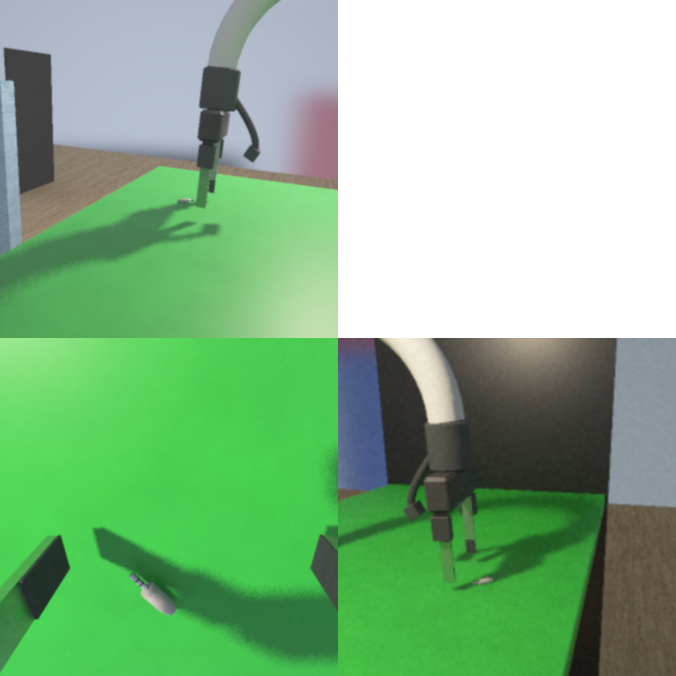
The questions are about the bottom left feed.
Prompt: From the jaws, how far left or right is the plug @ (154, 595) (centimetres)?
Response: 1.9 centimetres to the left

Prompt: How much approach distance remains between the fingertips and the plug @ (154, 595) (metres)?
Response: About 0.012 metres

